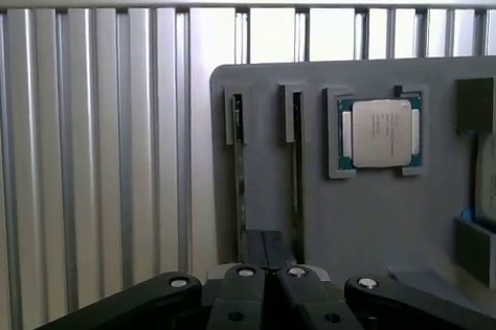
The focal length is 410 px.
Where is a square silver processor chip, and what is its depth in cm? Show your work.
Location: (381, 120)
Edges: (382, 100), (382, 166)
Apparent size = 166 - 100 = 66 px
Real size ≈ 4.2 cm
Depth = focal length * real size / apparent size = 410 * 4.2 / 66 = 26.1 cm
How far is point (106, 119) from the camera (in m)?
0.278
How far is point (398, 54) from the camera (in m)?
0.276
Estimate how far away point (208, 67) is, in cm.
27.5
